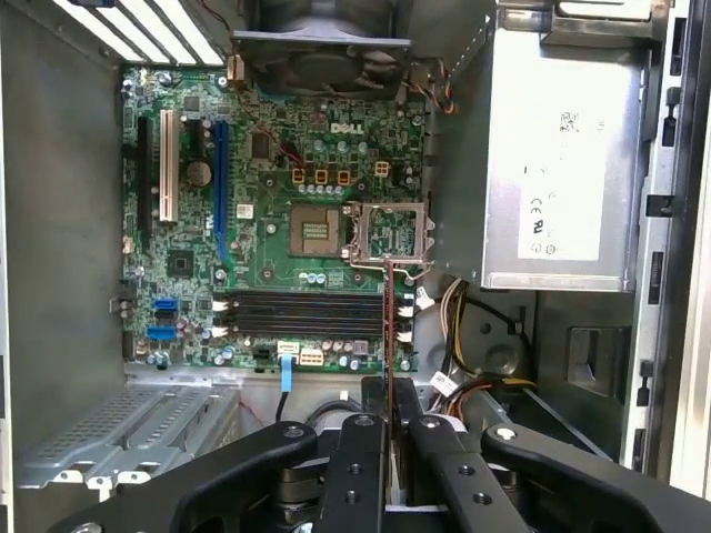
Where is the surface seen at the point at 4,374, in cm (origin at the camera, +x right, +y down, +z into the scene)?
(-17.4, 5.1, 21.4)

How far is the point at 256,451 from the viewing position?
100mm

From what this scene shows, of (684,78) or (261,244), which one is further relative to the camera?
(261,244)

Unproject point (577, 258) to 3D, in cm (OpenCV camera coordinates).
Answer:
(11.5, -0.7, 22.8)

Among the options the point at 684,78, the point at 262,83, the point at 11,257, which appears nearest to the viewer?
the point at 684,78

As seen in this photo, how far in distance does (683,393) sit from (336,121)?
0.293m

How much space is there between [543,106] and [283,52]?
13.9 cm

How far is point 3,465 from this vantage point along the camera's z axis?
21.7 cm

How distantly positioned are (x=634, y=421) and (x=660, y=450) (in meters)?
0.018

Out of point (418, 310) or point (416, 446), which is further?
point (418, 310)

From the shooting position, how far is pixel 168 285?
1.201 ft

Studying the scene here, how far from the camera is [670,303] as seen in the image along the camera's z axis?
0.219 meters

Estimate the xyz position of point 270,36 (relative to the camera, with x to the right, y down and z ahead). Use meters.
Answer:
(-0.042, -0.116, 0.214)

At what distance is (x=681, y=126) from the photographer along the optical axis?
21.2 centimetres

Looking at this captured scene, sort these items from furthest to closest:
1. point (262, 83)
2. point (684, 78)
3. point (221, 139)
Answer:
point (221, 139)
point (262, 83)
point (684, 78)

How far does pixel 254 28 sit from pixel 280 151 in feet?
0.460

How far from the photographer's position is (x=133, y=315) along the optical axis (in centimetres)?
36.6

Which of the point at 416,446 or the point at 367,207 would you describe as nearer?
the point at 416,446

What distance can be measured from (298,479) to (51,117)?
288mm

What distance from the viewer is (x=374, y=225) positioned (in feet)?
1.199

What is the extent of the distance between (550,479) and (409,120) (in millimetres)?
314

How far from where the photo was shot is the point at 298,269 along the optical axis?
1.205ft

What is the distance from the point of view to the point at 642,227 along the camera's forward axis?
0.220 metres
